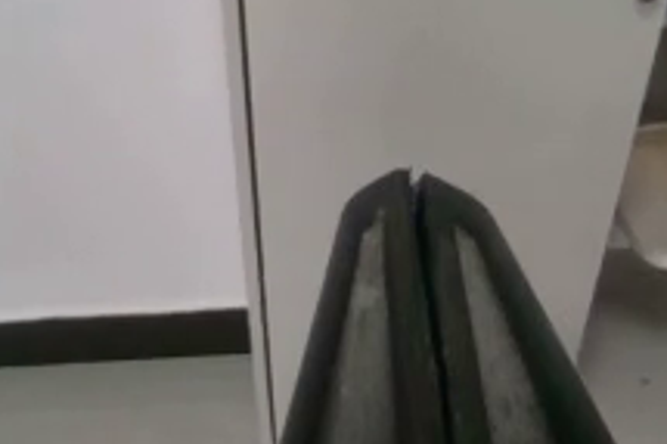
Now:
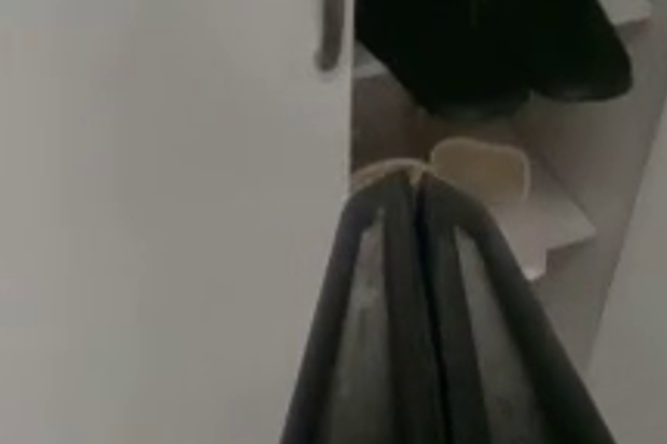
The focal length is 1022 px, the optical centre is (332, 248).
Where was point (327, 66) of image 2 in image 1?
[647, 0]
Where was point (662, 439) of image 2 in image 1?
out of view
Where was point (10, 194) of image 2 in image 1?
[349, 71]
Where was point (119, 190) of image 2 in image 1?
[438, 86]
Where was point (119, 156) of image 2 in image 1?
[446, 54]
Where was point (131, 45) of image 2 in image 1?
out of view
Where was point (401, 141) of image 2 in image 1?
out of view
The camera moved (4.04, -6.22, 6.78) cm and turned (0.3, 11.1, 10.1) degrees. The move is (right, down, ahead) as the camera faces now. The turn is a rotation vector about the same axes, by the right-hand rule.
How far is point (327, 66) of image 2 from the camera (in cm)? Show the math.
Match in image 1: (647, 0)
Lens distortion: small
With the camera's turn undone = (647, 0) rotated by (-0.3, -11.1, -10.1) degrees = (395, -18)
Disparity in y = -18 - 66 = -84 px
Pixels from centre = -18 - 248 = -266 px
Depth = (focal length · move down - pixels from centre · move ahead) / disparity = (1022 · (-6.22) - (-266) · 6.78) / (-84) = (-6356.84 - (-1803.48)) / (-84) = -4553.36 / (-84) = 54.2 cm
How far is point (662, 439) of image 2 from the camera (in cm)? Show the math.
Match in image 1: out of view, so can't triangulate
Depth by eye ≈ 87.5 cm
